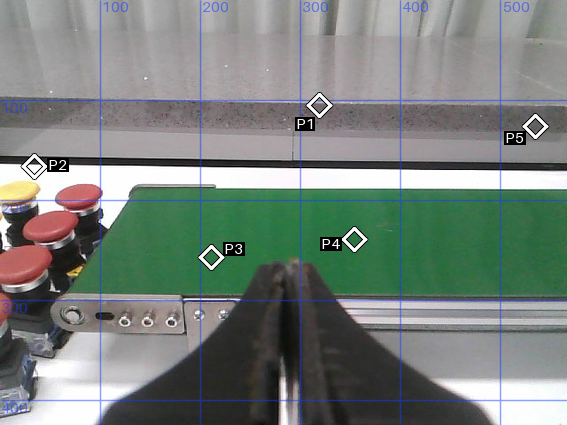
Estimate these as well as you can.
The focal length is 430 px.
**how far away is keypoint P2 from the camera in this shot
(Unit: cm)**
61.2 centimeters

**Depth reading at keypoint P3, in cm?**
31.2 centimeters

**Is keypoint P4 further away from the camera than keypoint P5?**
No

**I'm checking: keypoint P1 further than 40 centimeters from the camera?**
Yes

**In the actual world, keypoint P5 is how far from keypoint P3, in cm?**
48.3 centimeters

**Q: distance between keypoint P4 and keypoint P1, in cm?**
27.8 centimeters

